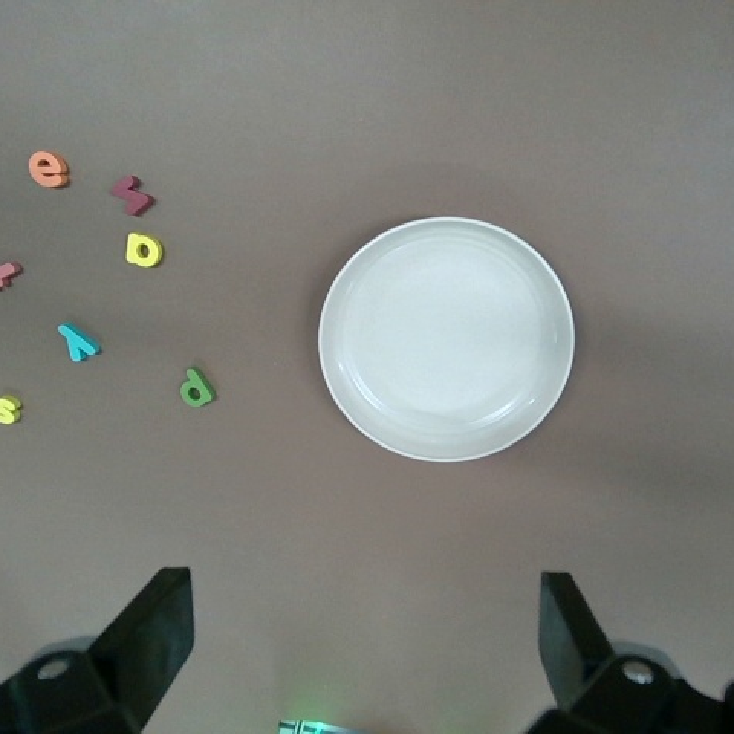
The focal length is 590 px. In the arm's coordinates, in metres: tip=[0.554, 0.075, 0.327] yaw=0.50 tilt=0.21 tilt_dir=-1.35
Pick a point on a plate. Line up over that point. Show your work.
Plate: at (445, 328)
Spot straight below the gripper: (416, 317)
Error right in the picture ≈ 0.024 m
Error up in the picture ≈ -0.008 m
Picture right, in the arm's axes = (cos(yaw), sin(yaw)) = (cos(0.50), sin(0.50)) = (0.878, 0.479)
Picture up, in the arm's axes = (-sin(yaw), cos(yaw)) = (-0.479, 0.878)
Move = error right * picture right + error up * picture up = 0.024 * (0.878, 0.479) + (-0.008) * (-0.479, 0.878) = (0.025, 0.004) m
New position = tip + move = (0.554, 0.075) + (0.025, 0.004) = (0.579, 0.079) m
Distance to move = sqrt(0.025^2 + 0.004^2) = 0.025 m
Lined up to begin with (within 0.02 m)? 0.025 >= 0.02, so no
